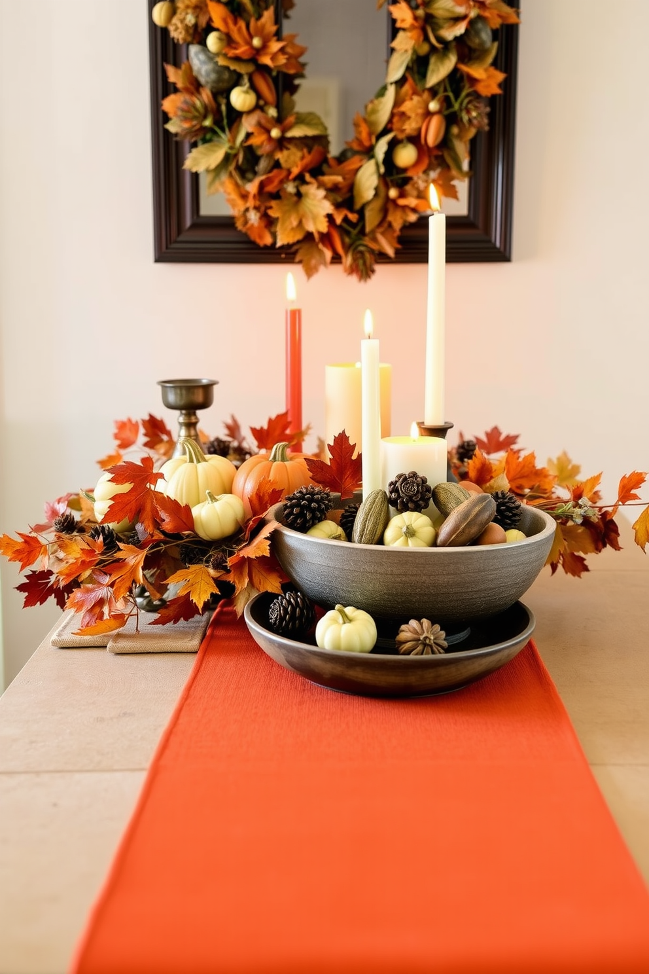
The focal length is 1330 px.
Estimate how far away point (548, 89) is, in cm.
235.8
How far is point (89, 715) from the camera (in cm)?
141.6
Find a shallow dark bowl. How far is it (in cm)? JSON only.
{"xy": [394, 666], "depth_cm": 137.6}
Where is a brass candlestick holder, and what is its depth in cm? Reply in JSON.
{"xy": [187, 405], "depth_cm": 178.1}
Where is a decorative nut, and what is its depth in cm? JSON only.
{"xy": [466, 521], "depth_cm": 143.8}
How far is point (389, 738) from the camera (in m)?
1.350
